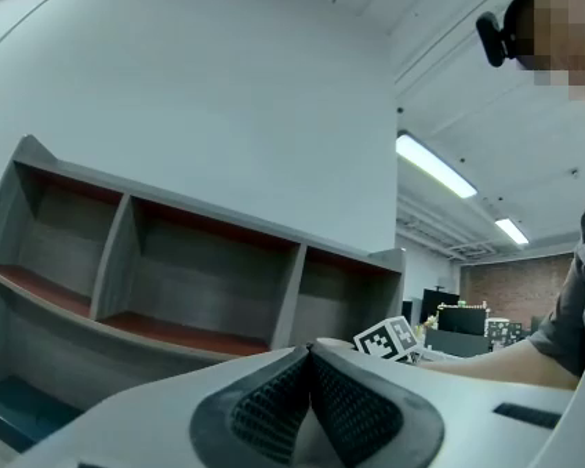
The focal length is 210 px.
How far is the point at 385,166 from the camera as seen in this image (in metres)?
0.69

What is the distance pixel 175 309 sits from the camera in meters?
0.39

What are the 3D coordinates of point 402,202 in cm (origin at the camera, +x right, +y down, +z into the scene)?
(160.4, -47.8, 282.6)

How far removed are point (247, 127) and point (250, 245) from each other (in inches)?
13.06

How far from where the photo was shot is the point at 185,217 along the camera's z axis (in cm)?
36.3

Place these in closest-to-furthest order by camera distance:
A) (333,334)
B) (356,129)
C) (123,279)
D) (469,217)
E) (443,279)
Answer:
(123,279) → (333,334) → (356,129) → (469,217) → (443,279)

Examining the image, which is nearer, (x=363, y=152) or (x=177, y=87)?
(x=177, y=87)

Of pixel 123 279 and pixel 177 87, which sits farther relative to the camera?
pixel 177 87

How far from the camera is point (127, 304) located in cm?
34.7

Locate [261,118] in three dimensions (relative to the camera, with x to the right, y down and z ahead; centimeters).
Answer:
(-9.1, -33.6, 56.1)

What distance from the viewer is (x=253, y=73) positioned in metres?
0.59

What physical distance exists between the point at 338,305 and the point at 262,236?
281mm

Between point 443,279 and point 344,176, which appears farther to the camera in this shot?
point 443,279

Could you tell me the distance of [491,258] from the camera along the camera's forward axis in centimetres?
354.0

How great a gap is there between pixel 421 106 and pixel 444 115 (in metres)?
0.24

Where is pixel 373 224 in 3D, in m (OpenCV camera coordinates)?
(0.248, -0.031, 0.613)

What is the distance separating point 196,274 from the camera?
418 millimetres

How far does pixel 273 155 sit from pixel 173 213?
1.027 ft

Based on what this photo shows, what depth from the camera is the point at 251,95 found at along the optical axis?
567mm

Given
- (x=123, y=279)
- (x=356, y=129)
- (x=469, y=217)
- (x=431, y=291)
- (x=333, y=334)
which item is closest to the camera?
(x=123, y=279)

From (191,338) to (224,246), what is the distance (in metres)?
0.20

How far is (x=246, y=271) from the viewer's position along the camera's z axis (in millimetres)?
454

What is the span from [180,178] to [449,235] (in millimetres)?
4682
